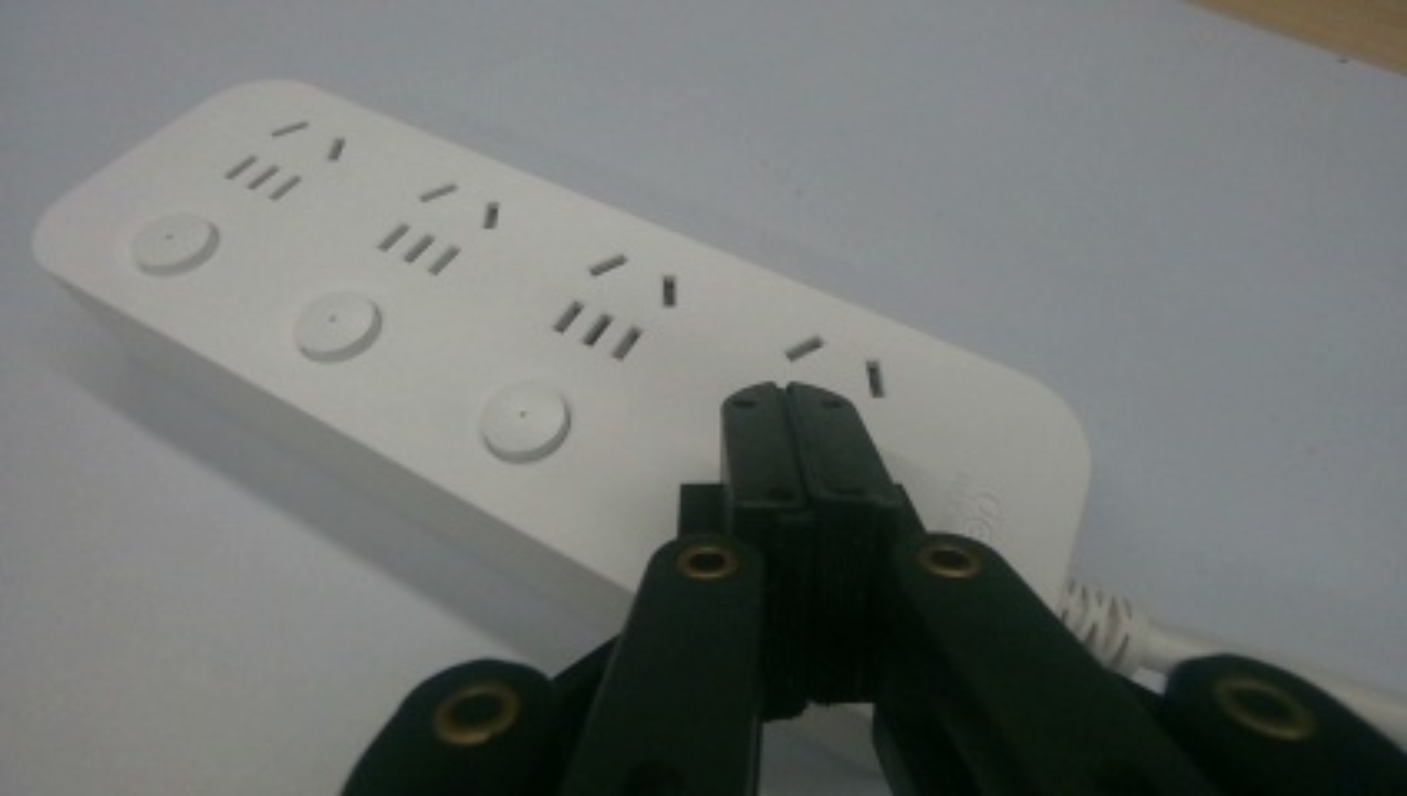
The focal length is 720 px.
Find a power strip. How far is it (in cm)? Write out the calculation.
Pixel: (466, 330)
Edge pixels: (490, 554), (629, 217)
Size in the image = sqrt((629 - 490)^2 + (554 - 217)^2) = 365 px
Actual size: about 7.2 cm
Depth = focal length * actual size / size in the image = 720 * 7.2 / 365 = 14.2 cm
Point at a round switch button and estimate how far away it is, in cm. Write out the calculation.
Pixel: (340, 323)
Edge pixels: (296, 326), (379, 326)
Size in the image = 379 - 296 = 83 px
Actual size: about 1.5 cm
Depth = focal length * actual size / size in the image = 720 * 1.5 / 83 = 13.0 cm
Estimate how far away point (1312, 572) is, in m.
0.143
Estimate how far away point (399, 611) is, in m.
0.136
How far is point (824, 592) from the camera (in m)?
0.076
